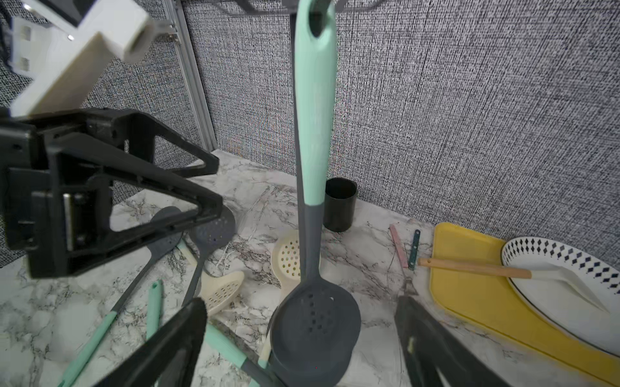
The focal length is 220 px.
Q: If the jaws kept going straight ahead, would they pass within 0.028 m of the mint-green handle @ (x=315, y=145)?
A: Nope.
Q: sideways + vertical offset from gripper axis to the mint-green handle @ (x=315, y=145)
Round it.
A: Right by 1 cm, then up by 5 cm.
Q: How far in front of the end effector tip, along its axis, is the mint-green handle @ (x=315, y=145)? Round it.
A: About 7 cm.
